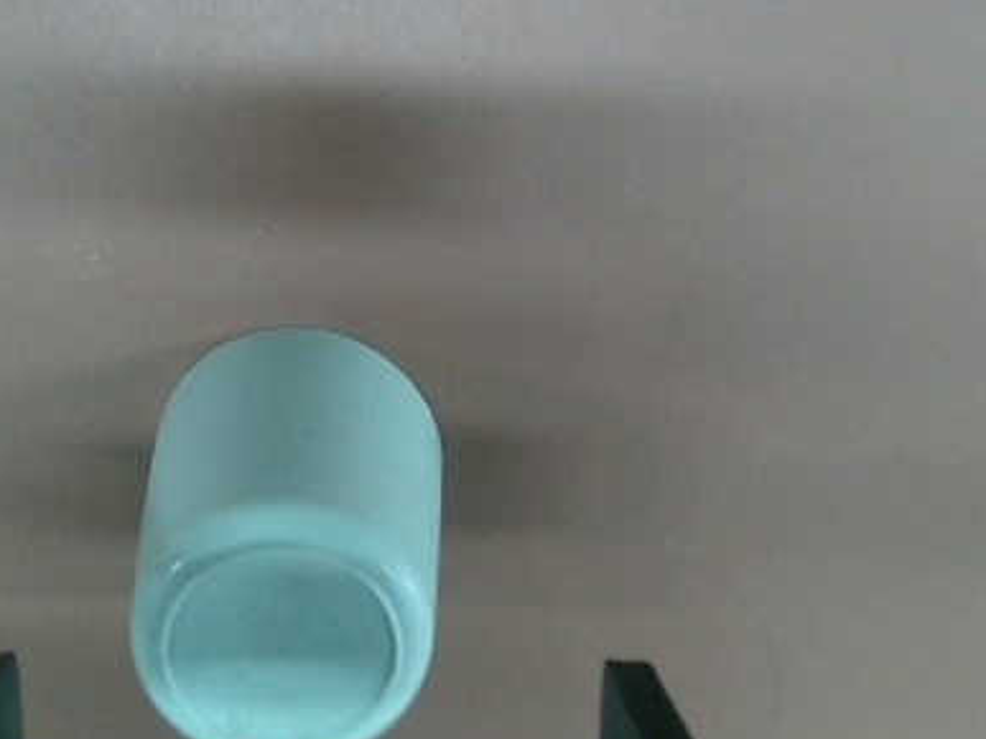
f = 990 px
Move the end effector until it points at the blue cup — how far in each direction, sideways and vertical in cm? 0.6 to the left and 2.4 up
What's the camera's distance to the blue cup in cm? 17.6
